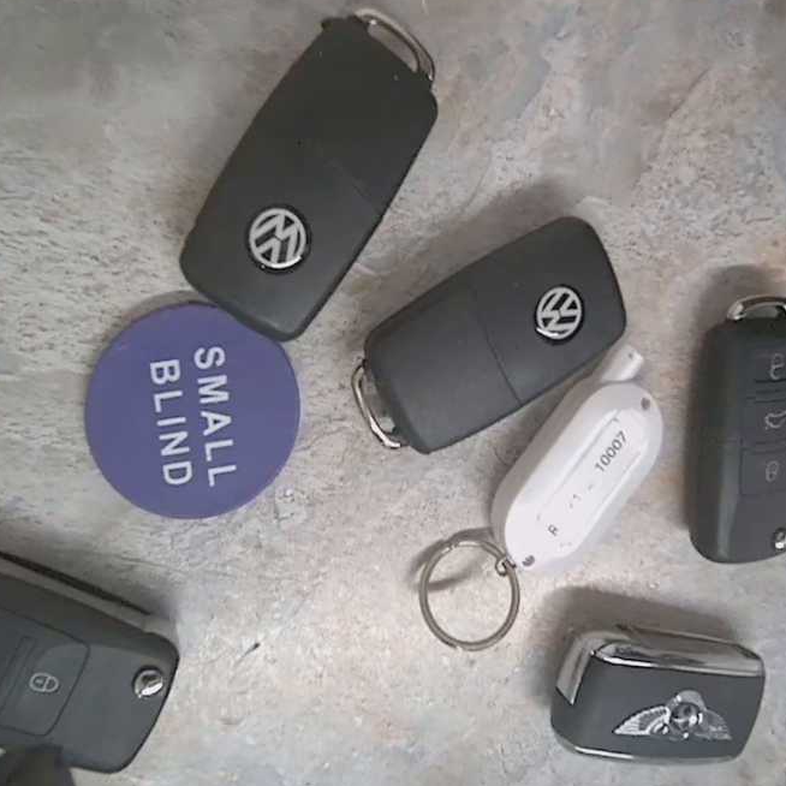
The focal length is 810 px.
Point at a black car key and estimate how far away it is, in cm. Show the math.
Pixel: (327, 149)
Edge pixels: (249, 127), (384, 213)
Apparent size = sqrt((384 - 249)**2 + (213 - 127)**2) = 160 px
Physical size ~ 3.2 cm
Depth = focal length * physical size / apparent size = 810 * 3.2 / 160 = 16.2 cm
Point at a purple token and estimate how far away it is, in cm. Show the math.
Pixel: (191, 405)
Edge pixels: (100, 359), (281, 469)
Apparent size = sqrt((281 - 100)**2 + (469 - 359)**2) = 212 px
Physical size ~ 4.6 cm
Depth = focal length * physical size / apparent size = 810 * 4.6 / 212 = 17.6 cm
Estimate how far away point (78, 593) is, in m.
0.178
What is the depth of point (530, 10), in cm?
19.3
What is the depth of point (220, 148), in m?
0.177
